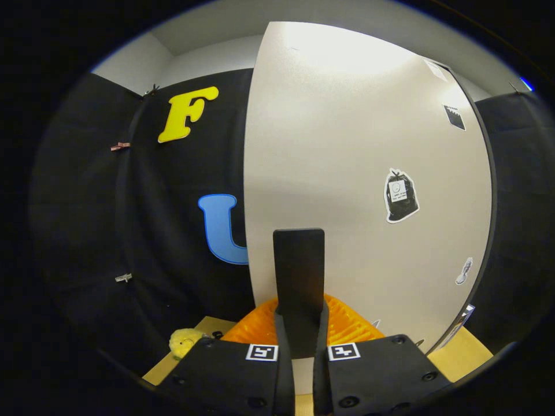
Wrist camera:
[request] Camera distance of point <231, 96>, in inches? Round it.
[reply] 25 inches.
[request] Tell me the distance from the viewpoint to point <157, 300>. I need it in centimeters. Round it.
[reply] 67 centimeters.
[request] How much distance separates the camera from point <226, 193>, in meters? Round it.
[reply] 0.66 meters.
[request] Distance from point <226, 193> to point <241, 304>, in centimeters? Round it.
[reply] 50 centimeters.
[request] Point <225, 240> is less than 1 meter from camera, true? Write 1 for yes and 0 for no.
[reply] 1
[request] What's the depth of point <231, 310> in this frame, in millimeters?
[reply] 665 millimeters.
